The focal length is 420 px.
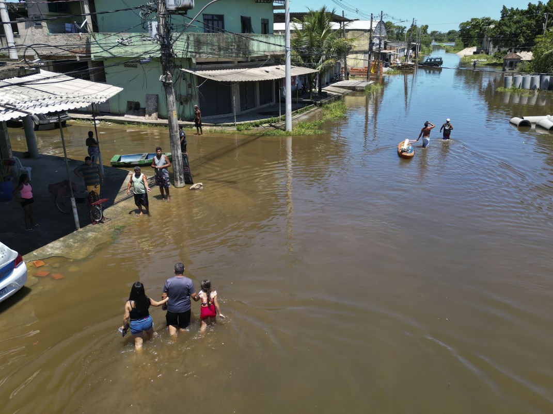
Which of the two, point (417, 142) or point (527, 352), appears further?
point (417, 142)

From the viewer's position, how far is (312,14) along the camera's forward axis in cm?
3204

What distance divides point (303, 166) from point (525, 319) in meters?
10.9

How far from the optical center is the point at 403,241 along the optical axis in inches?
406

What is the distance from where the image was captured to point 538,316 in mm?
7481

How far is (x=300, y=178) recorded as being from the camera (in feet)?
51.1

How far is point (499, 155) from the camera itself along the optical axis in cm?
1896

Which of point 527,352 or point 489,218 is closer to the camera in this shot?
point 527,352

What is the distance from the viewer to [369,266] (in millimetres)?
9170

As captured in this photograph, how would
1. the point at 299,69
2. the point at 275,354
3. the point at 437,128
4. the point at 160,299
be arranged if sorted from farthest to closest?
the point at 299,69
the point at 437,128
the point at 160,299
the point at 275,354

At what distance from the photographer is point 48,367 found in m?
6.17

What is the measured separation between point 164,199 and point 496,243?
31.1 ft

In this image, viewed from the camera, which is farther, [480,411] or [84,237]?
[84,237]

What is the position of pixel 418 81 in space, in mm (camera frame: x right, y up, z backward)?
(19813, 17571, -57632)

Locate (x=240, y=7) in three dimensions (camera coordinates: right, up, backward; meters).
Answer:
(-2.40, 13.32, -27.79)

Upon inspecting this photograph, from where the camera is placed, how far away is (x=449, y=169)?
16.8 metres

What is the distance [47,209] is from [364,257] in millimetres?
8922

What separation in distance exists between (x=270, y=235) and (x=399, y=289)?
3.69 metres

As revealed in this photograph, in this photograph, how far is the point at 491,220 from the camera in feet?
38.2

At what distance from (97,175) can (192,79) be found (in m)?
14.0

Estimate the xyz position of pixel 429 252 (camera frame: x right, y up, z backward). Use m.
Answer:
(3.61, -1.08, -9.74)

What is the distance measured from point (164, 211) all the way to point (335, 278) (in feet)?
19.3

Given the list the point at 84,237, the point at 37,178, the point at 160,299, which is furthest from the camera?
the point at 37,178
